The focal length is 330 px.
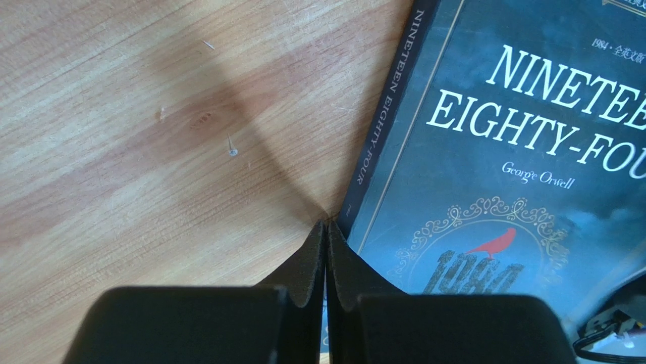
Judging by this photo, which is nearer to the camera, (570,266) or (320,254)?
(320,254)

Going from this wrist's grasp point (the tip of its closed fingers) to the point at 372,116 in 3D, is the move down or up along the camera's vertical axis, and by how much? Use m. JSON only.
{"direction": "up", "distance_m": 0.046}

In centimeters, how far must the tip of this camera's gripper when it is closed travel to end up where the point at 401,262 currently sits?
3.9

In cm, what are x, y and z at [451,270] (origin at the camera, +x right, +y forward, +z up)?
(6.1, 16.0, -4.2)

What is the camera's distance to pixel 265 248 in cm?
14.9

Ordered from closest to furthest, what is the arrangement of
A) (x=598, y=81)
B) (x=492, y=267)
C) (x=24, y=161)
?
1. (x=24, y=161)
2. (x=598, y=81)
3. (x=492, y=267)

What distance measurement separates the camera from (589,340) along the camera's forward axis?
19.5cm

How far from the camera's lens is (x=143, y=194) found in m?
0.118

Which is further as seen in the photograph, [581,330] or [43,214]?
[581,330]

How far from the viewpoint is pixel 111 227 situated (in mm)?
121

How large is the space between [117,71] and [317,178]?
0.254ft

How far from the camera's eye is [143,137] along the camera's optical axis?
107 millimetres

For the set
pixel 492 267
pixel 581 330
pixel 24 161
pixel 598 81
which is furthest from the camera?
pixel 581 330

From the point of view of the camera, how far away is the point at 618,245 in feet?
0.534

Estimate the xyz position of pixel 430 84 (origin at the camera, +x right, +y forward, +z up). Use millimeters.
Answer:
(37, 116, 36)

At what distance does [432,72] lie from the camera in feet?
0.376

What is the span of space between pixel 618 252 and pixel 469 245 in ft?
0.273

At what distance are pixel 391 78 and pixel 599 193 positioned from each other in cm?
11.1

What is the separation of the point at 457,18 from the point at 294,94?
60 mm

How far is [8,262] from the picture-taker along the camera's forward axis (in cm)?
11.6

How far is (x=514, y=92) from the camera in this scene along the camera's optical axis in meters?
0.121

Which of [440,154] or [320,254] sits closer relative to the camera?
[320,254]

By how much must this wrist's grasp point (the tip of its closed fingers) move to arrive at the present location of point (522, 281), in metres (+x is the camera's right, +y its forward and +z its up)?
(0.102, 0.020, -0.031)

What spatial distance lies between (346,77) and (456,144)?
1.98 inches

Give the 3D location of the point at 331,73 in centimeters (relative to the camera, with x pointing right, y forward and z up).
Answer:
(0.1, 11.5, 3.9)

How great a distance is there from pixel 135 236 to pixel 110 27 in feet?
0.244

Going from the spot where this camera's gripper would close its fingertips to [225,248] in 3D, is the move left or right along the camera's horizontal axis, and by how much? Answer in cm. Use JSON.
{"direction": "left", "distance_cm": 4.3}
